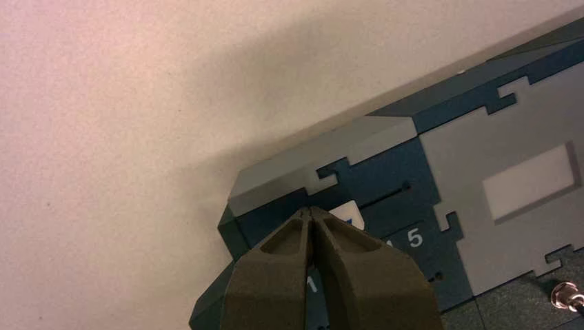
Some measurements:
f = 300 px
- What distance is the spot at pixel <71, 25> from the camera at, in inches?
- 8.0 inches
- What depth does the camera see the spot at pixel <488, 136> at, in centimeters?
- 15.1 centimeters
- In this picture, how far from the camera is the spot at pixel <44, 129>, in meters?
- 0.212 meters
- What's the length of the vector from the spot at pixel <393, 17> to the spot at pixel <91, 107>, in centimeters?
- 22.9 centimeters
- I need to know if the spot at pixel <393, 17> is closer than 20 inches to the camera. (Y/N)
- Y
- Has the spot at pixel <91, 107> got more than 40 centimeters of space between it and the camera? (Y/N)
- N
